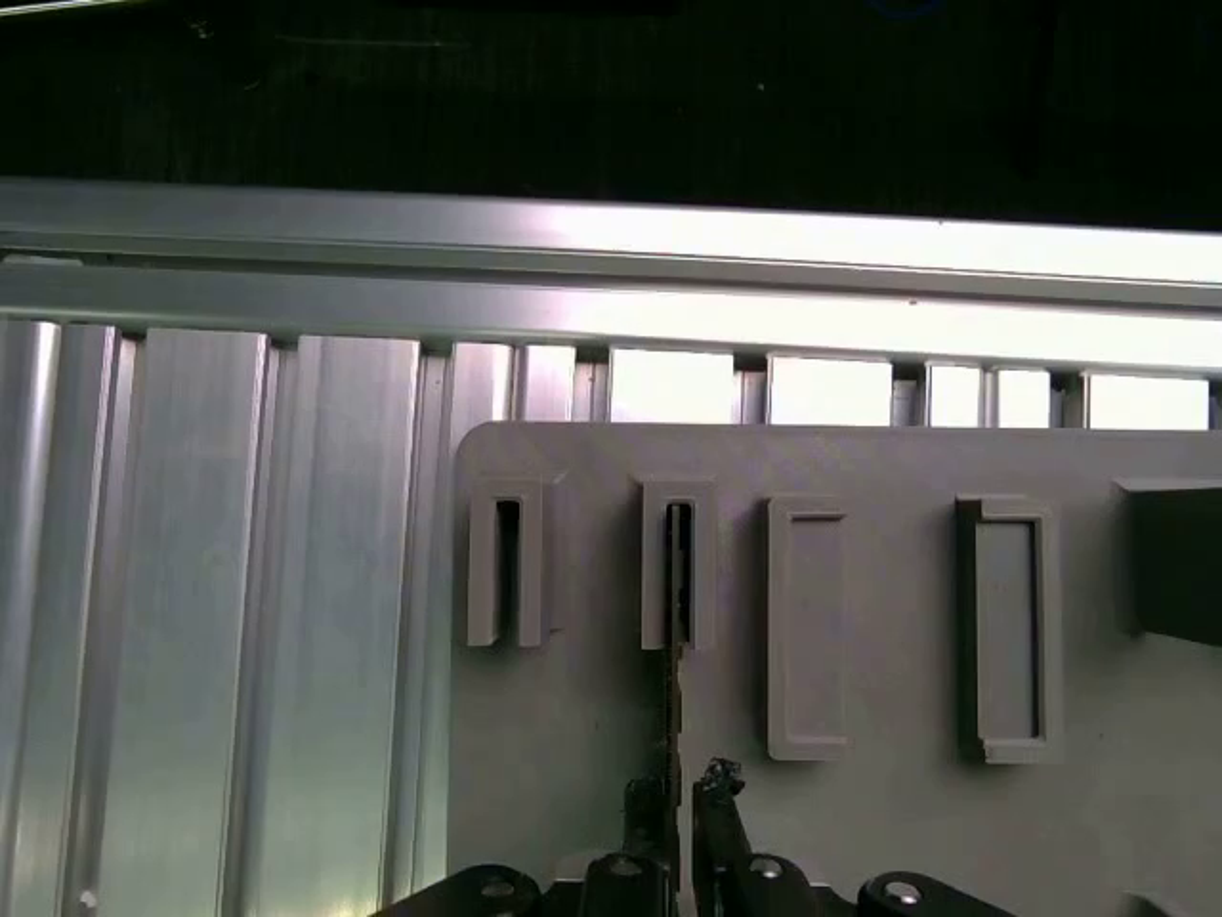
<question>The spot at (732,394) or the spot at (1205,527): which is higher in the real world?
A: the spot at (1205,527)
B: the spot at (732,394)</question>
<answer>A: the spot at (1205,527)</answer>
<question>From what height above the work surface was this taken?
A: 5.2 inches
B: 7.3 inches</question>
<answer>B: 7.3 inches</answer>
